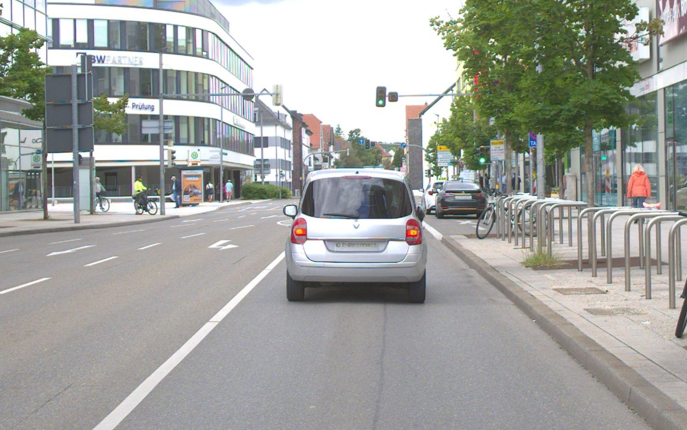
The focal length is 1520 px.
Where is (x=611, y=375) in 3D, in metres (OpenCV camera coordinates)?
(1.99, 1.18, 11.30)

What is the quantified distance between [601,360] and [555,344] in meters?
2.13

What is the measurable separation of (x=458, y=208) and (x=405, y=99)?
21.6 m

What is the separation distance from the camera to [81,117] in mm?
54856

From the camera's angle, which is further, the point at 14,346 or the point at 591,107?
the point at 591,107

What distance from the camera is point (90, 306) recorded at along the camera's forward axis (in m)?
18.1

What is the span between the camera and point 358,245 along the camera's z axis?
17030 mm

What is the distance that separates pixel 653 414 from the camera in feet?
31.3

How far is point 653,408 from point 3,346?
6.68 meters

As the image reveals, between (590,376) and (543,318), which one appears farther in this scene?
(543,318)

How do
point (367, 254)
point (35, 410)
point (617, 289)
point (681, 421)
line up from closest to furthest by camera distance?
point (681, 421) → point (35, 410) → point (367, 254) → point (617, 289)

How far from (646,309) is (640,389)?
5.75 metres

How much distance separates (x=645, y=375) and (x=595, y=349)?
163 centimetres

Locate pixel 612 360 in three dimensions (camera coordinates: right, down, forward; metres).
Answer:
(2.08, 1.12, 11.77)

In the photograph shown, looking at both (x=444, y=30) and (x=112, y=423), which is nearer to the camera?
(x=112, y=423)

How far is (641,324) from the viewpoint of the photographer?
564 inches

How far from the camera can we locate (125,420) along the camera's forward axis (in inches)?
373

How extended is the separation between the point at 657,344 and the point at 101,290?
9868 mm

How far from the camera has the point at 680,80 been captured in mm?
41994

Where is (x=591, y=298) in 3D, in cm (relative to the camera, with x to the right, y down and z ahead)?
(283, 94, 1735)

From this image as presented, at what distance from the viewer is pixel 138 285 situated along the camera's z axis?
2154 cm

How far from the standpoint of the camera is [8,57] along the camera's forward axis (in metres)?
50.3

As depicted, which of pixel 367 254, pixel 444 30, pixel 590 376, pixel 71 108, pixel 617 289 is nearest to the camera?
pixel 590 376
